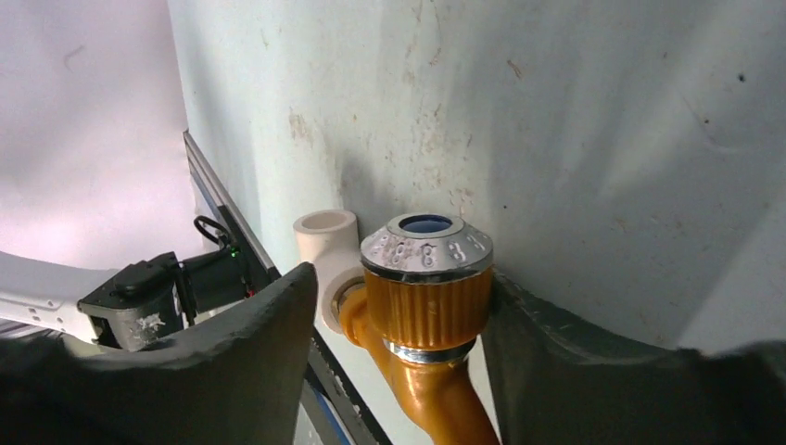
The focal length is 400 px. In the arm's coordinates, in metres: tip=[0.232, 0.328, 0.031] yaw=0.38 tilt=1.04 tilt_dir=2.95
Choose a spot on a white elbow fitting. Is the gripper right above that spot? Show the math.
White elbow fitting: at (325, 231)
Spot straight below the gripper: (451, 250)
Error right in the image ≈ -0.065 m
Error up in the image ≈ -0.007 m (measured parallel to the ground, though from here the point appears above the landing spot)
Image right, in the arm's axes = (cos(yaw), sin(yaw)) = (cos(0.38), sin(0.38)) = (0.929, 0.371)
Image up, in the arm's axes = (-sin(yaw), cos(yaw)) = (-0.371, 0.929)
Move = error right · image right + error up · image up = -0.065 · (0.929, 0.371) + (-0.007) · (-0.371, 0.929) = (-0.058, -0.031) m
New position = tip + move = (0.232, 0.328) + (-0.058, -0.031) = (0.174, 0.297) m
Length of the move = √((-0.058)² + (-0.031)²) = 0.066 m
Lined up (within 0.02 m)? 0.066 ≥ 0.02, so no
